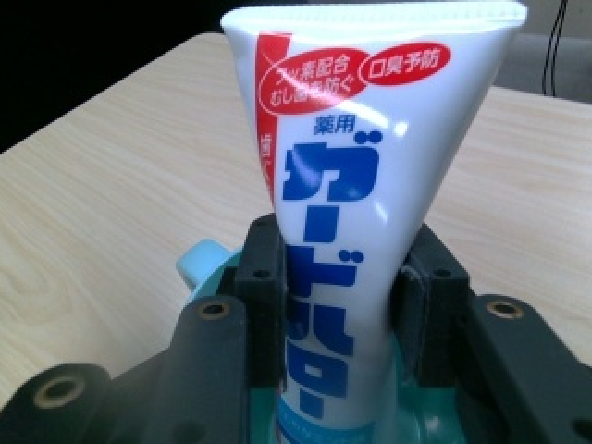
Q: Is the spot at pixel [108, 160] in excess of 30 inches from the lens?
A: no
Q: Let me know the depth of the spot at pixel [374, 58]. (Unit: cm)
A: About 6.4 centimeters.
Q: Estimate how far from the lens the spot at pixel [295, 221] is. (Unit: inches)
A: It's 3.1 inches away.
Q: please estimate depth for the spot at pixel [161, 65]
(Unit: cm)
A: 48.2 centimeters.
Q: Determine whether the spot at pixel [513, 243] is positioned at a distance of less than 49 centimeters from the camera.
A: yes
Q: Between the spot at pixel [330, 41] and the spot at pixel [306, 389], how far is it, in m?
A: Straight line: 0.070 meters.
